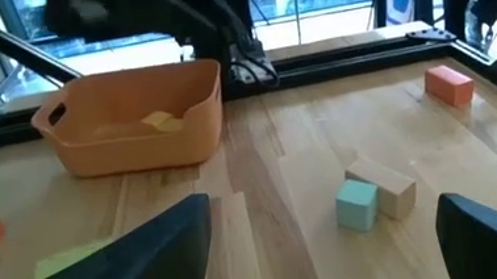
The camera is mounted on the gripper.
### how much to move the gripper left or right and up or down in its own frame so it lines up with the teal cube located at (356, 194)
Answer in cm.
right by 4.9 centimeters and down by 12.1 centimeters

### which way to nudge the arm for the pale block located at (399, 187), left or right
right

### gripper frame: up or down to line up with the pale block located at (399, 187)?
down

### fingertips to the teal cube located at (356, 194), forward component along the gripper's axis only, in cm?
23.5 centimeters

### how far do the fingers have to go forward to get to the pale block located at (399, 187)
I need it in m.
0.238 meters

